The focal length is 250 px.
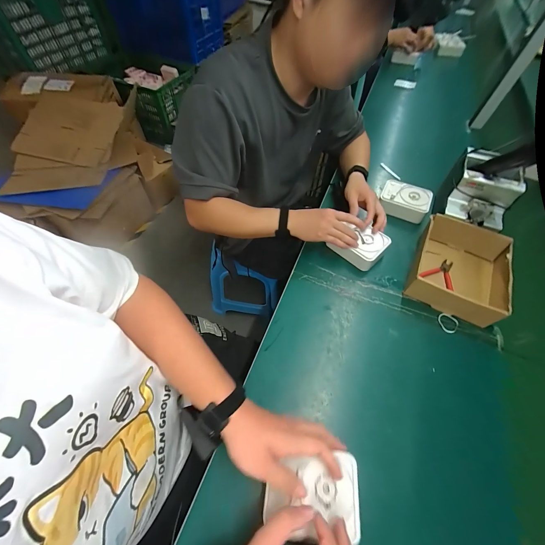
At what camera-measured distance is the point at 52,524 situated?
19.6cm

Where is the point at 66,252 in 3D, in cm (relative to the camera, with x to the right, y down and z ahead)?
(-21.9, -2.1, 27.2)

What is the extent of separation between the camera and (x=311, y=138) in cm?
66.9

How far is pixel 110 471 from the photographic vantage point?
10.57 inches

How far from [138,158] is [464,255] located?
1.554 metres

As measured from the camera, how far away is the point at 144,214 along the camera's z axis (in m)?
1.493

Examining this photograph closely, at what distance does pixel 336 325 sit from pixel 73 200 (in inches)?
55.42

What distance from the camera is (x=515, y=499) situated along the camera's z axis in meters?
0.388

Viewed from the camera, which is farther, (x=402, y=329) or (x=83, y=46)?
(x=83, y=46)

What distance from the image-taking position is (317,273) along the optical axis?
594 millimetres

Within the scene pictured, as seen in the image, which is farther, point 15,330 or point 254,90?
point 254,90

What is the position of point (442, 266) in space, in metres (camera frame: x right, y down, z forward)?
(0.403, -0.015, 0.594)

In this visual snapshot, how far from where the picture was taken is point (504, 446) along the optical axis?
0.426 meters

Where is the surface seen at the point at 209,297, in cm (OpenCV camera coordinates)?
(-33.4, 13.1, 134.6)

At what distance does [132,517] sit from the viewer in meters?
0.281

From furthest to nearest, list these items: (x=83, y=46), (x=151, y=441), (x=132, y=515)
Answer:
(x=83, y=46)
(x=151, y=441)
(x=132, y=515)

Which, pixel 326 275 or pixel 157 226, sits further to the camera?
pixel 157 226

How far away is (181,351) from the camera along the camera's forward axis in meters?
0.360

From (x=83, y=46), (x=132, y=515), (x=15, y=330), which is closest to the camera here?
(x=15, y=330)

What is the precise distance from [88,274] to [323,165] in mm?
859

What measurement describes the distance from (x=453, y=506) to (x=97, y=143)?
6.055ft

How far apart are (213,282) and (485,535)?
1023 millimetres

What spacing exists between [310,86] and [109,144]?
1.250m
